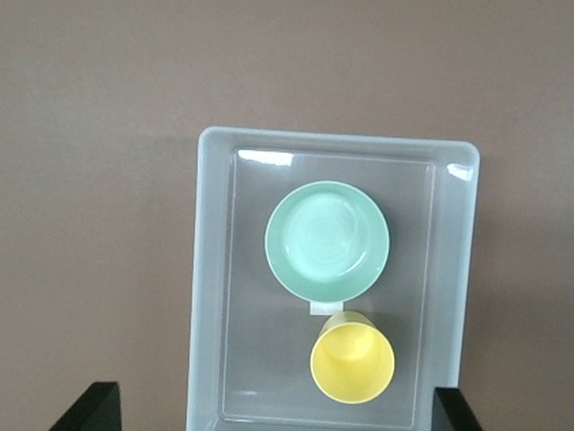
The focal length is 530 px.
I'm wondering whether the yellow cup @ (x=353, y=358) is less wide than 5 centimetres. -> nope
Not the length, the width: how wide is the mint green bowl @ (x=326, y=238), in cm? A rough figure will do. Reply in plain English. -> 12 centimetres or so.
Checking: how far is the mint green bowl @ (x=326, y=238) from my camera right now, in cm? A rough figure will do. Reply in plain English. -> I'd say 56 centimetres.
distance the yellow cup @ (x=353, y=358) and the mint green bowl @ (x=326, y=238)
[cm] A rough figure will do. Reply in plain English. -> Straight line: 13 centimetres.
